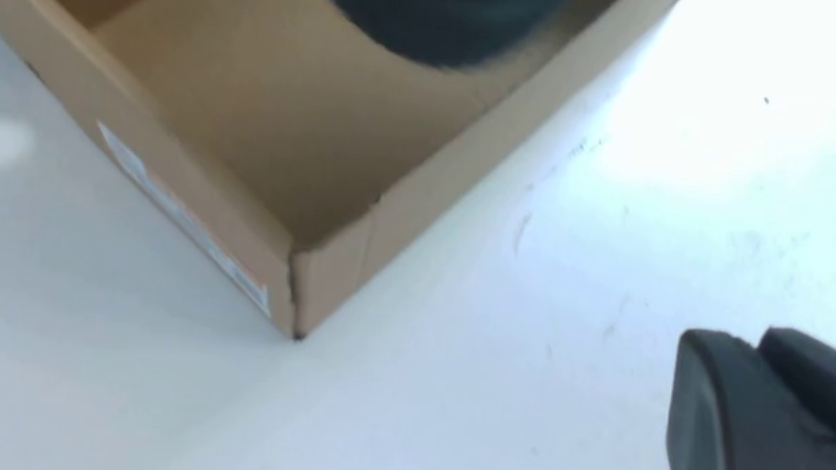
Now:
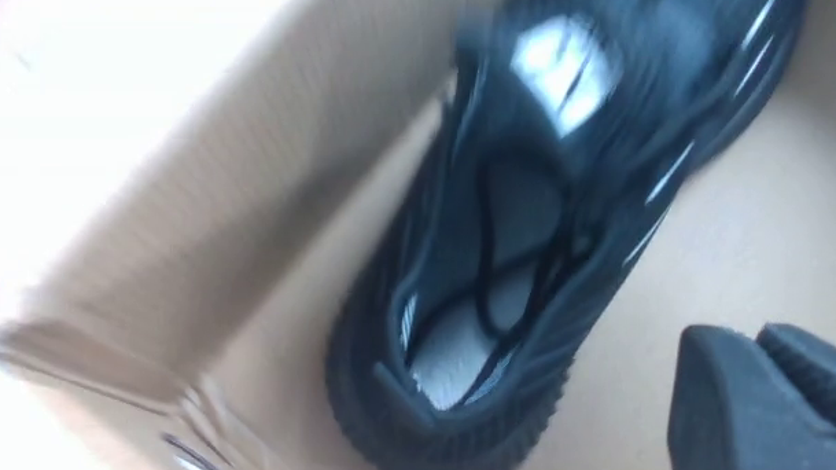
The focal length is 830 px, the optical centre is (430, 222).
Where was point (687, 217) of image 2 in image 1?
[500, 77]
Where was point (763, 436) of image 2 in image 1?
on the gripper
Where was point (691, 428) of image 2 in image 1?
on the gripper
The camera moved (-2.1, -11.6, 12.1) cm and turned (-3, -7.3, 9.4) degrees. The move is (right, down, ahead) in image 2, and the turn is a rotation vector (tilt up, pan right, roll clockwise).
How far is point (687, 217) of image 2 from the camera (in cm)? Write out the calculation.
Match in image 1: (500, 77)
Lens distortion: small
Corrected for the turn = (500, 77) rotated by (3, 7.3, -9.4) degrees = (580, 10)
Parallax in y = 10 - 217 = -207 px
Pixels from centre = 10 - 222 = -212 px
Depth = (focal length * move down - pixels from centre * move ahead) / parallax = (830 * (-11.6) - (-212) * 12.1) / (-207) = (-9628 - (-2565.2)) / (-207) = -7062.8 / (-207) = 34.1 cm
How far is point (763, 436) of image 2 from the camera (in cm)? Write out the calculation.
Match in image 1: it moves with the camera, so can't triangulate
Depth by eye ≈ 8.2 cm
